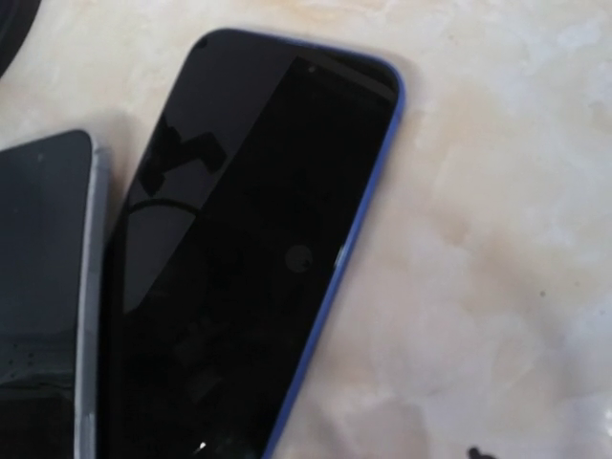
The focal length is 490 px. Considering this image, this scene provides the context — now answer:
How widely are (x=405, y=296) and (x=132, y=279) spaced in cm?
7.9

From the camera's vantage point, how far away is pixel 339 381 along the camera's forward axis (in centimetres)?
12.6

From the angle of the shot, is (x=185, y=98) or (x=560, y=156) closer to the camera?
(x=560, y=156)

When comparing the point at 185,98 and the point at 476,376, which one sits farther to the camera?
the point at 185,98

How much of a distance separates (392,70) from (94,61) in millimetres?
114

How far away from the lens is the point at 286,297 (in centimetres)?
12.6

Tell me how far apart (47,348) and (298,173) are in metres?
0.090

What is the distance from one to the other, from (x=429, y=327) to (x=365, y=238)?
0.029m

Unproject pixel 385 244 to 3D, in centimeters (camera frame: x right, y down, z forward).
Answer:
(2.3, 0.4, 13.0)

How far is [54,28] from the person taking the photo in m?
0.182

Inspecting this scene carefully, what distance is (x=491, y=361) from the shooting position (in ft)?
0.385

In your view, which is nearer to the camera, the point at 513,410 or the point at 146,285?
the point at 513,410

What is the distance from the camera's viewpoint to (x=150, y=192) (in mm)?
144

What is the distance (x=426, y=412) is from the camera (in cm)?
11.9

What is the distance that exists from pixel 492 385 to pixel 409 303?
0.030 meters

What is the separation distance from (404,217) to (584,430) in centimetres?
7.3

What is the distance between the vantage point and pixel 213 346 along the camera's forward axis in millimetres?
129

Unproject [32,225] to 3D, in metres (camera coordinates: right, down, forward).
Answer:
(-0.086, -0.001, 0.144)

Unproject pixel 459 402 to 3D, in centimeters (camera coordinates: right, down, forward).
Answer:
(4.0, 4.4, 11.7)

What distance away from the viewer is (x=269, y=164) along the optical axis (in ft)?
0.439

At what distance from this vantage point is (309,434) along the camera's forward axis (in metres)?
0.126
